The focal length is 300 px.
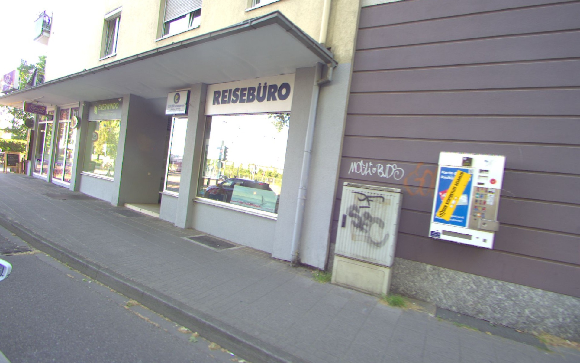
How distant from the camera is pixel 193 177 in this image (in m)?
6.66

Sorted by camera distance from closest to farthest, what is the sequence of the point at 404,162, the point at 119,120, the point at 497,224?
the point at 497,224
the point at 404,162
the point at 119,120

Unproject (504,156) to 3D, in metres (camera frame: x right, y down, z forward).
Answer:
(2.55, -0.38, 3.56)

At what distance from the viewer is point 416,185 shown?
158 inches

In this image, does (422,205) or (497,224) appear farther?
(422,205)

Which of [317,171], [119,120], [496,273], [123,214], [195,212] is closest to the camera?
[496,273]

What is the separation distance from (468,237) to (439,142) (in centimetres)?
122

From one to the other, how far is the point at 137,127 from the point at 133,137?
1.02 feet

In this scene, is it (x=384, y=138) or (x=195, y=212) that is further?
(x=195, y=212)

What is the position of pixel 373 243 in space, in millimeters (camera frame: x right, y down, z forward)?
(1078, 679, 3927)

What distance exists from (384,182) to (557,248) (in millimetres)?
2002

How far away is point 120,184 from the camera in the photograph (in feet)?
28.4

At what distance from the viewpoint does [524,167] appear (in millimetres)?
3452

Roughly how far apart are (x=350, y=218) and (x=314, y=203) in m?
0.75

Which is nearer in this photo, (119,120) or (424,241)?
(424,241)

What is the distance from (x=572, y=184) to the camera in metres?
3.27

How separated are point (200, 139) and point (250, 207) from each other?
2046 mm

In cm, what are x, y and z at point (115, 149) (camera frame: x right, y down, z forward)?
(-625, -138, 1060)

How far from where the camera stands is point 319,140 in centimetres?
467

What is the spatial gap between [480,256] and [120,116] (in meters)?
9.92

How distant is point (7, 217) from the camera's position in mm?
6080

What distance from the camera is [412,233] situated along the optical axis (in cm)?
401

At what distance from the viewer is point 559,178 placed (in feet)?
10.9
